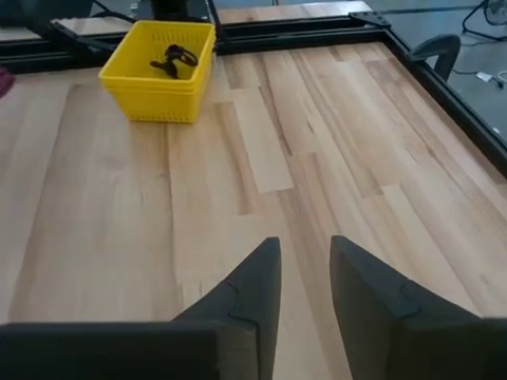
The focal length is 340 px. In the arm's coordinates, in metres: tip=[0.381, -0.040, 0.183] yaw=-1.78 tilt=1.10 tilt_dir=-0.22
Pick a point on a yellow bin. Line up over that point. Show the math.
Yellow bin: pixel (156, 98)
Going straight down, the gripper lands: below the picture
Error right in the picture ~ -0.152 m
Error up in the picture ~ 0.301 m
Picture right, in the arm's axes = (cos(yaw), sin(yaw)) = (cos(-1.78), sin(-1.78)) = (-0.208, -0.978)
Picture up, in the arm's axes = (-sin(yaw), cos(yaw)) = (0.978, -0.208)
Move = error right * picture right + error up * picture up = -0.152 * (-0.208, -0.978) + 0.301 * (0.978, -0.208) = (0.326, 0.086) m
Goal = tip + move = (0.381, -0.040) + (0.326, 0.086) = (0.707, 0.046) m
Distance to move = sqrt(0.326**2 + 0.086**2) = 0.337 m
Lined up before the move (within 0.02 m)? 0.337 >= 0.02, so no
